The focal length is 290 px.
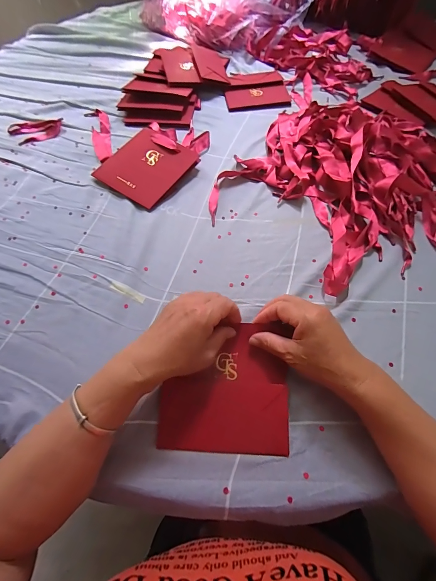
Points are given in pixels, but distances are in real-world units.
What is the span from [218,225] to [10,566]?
1.400 ft

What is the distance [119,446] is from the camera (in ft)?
1.068

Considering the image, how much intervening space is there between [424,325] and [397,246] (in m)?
0.122

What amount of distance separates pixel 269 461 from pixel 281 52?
2.950 feet

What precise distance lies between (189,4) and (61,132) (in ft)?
1.745

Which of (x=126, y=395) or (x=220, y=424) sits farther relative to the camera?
(x=220, y=424)

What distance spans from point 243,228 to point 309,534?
0.532 meters

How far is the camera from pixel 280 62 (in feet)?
2.318

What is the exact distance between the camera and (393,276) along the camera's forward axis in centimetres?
40.6

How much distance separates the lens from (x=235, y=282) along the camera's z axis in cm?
40.9

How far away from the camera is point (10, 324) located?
0.400 metres

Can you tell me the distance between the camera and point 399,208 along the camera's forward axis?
0.439m

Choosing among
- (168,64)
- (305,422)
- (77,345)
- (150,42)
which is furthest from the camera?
(150,42)

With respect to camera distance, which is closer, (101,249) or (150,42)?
(101,249)

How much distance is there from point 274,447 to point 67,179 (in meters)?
0.542

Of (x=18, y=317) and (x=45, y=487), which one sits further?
(x=18, y=317)

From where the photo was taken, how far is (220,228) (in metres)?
0.458

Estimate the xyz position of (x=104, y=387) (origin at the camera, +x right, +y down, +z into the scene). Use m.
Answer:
(-0.106, 0.089, 0.280)

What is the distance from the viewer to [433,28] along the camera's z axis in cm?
77.2

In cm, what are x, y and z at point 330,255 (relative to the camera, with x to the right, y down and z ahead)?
(16.7, -5.3, 42.2)

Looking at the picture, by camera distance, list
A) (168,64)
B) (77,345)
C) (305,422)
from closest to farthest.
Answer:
(305,422), (77,345), (168,64)

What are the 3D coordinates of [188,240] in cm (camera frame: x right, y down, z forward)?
(-4.6, -7.9, 45.1)

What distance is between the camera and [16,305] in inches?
16.28
